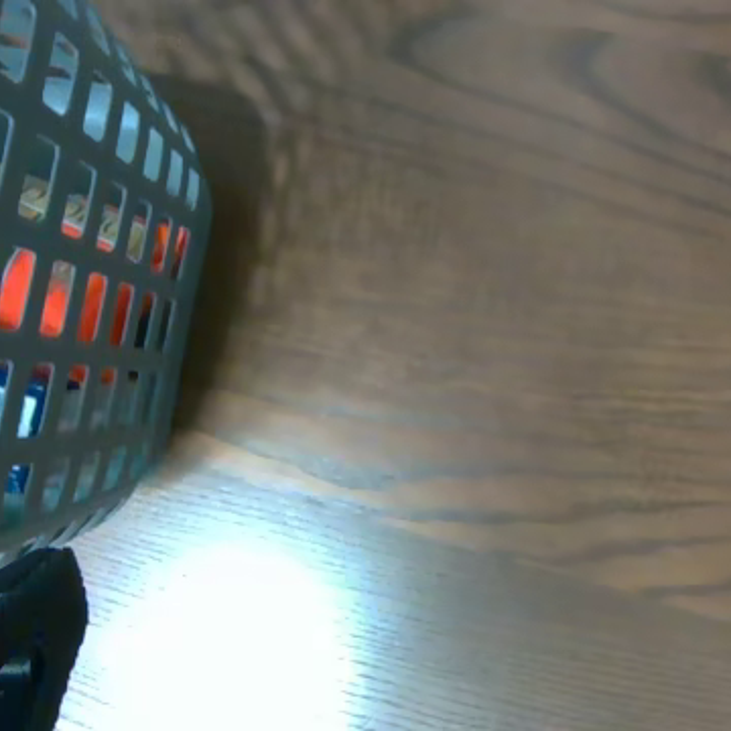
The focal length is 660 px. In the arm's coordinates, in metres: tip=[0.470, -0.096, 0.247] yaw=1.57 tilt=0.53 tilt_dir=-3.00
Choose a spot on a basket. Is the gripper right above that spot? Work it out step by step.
Basket: pixel (3, 206)
Going straight down, the gripper lands at: (479, 473)
Offset right in the picture: about -0.135 m
Offset up in the picture: about 0.090 m
Picture right, in the arm's axes = (cos(yaw), sin(yaw)) = (cos(1.57), sin(1.57)) = (0.001, 1.000)
Picture up, in the arm's axes = (-sin(yaw), cos(yaw)) = (-1.000, 0.001)
Move = offset right * picture right + offset up * picture up = -0.135 * (0.001, 1.000) + 0.090 * (-1.000, 0.001) = (-0.090, -0.135) m
Target = tip + move = (0.470, -0.096) + (-0.090, -0.135) = (0.380, -0.231) m
Distance to move = sqrt((-0.090)^2 + (-0.135)^2) = 0.162 m
Lined up (within 0.02 m)? 0.162 >= 0.02, so no
